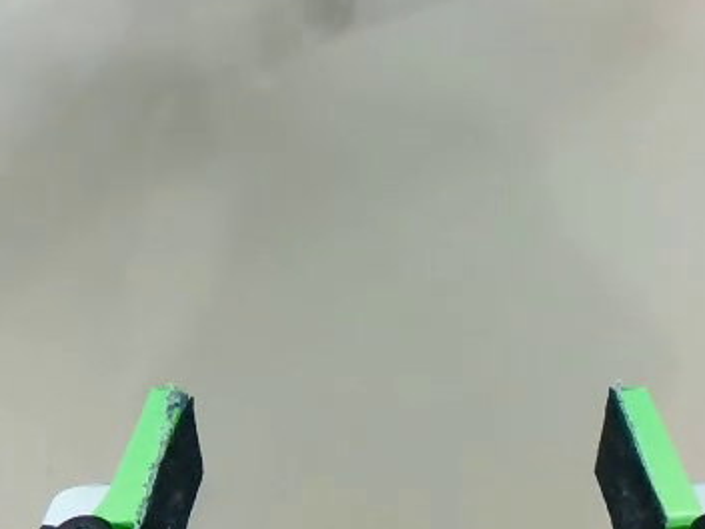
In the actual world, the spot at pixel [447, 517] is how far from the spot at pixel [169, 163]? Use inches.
8.6 inches.

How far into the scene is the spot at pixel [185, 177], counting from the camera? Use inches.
13.9 inches.

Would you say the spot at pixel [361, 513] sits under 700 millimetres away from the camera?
Yes.

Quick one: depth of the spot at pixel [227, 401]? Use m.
0.295 metres.

